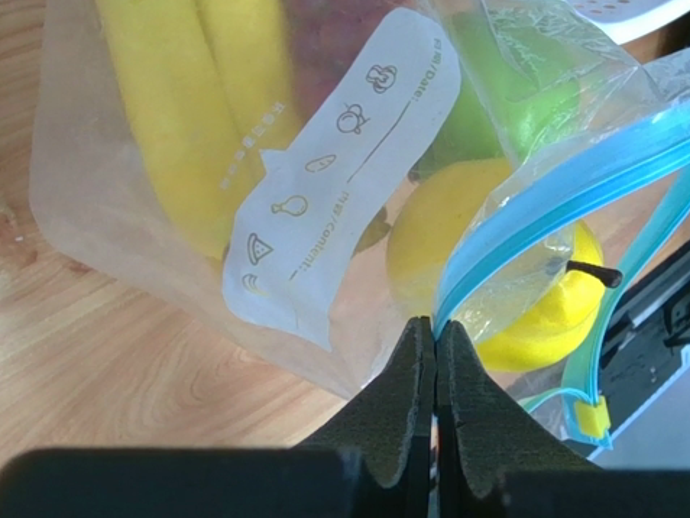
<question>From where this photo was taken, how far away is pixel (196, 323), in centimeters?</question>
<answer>Somewhere near 33.9 centimeters.</answer>
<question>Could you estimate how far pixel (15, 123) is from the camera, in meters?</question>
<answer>0.270 meters, roughly.</answer>
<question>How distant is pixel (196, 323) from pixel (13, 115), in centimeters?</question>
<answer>The distance is about 12.7 centimeters.</answer>
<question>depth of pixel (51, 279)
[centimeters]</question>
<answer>About 29.8 centimeters from the camera.</answer>
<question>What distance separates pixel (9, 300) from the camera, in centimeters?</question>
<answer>About 29.2 centimeters from the camera.</answer>
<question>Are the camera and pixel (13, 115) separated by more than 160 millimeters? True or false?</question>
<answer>True.</answer>
